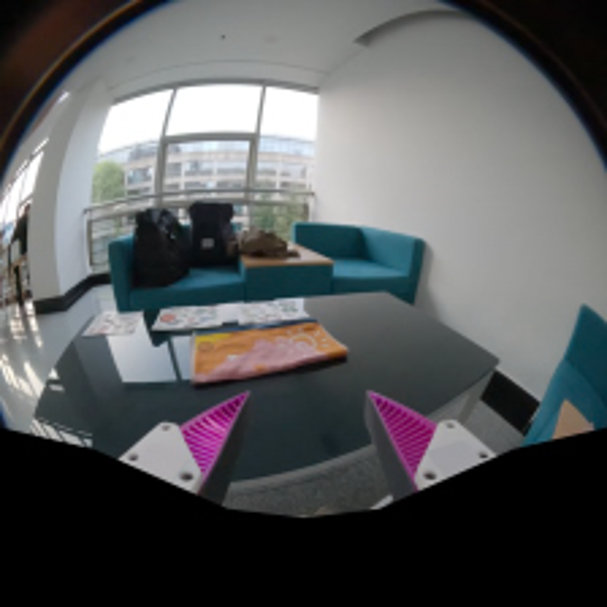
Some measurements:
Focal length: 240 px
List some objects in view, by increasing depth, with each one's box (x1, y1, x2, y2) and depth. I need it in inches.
orange folded cloth: [192, 322, 347, 382]; 20.2 in
white printed paper: [84, 312, 144, 336]; 22.3 in
white printed paper: [152, 306, 222, 331]; 25.6 in
white printed paper: [238, 298, 309, 325]; 30.0 in
black backpack: [133, 209, 190, 287]; 37.7 in
teal sofa: [108, 236, 244, 312]; 42.6 in
brown bag: [238, 228, 298, 257]; 46.4 in
wooden side table: [241, 244, 333, 301]; 47.1 in
black backpack: [190, 201, 238, 268]; 54.1 in
teal sofa: [293, 222, 425, 304]; 76.1 in

